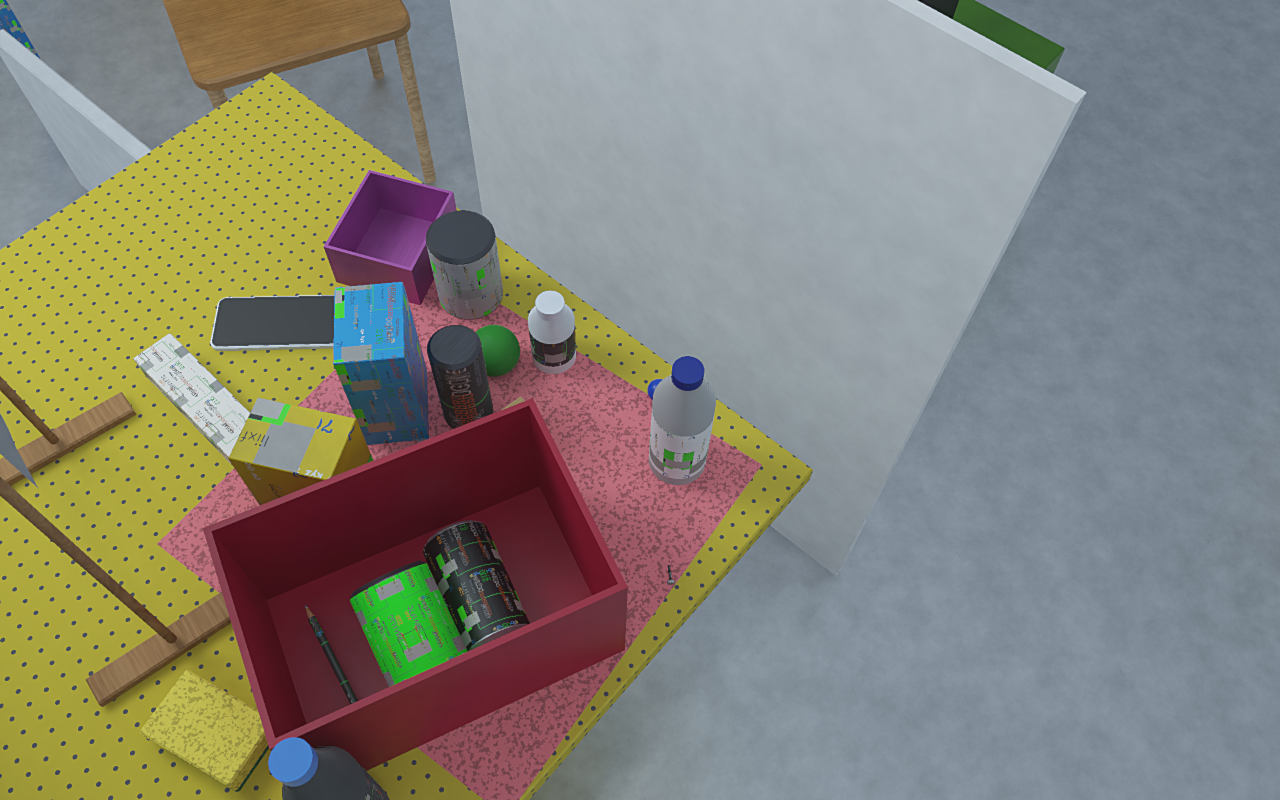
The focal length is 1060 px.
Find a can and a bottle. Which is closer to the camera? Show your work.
Can: pixel (465, 264), depth ~ 112.0 cm
Bottle: pixel (681, 423), depth ~ 100.1 cm
Comparison: 100.1 < 112.0
Answer: bottle
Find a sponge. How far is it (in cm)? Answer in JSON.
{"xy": [209, 730], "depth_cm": 94.2}
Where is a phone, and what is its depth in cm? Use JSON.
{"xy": [274, 323], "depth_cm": 119.1}
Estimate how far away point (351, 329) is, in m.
1.006
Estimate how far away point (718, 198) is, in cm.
147.9
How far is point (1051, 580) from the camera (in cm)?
204.5
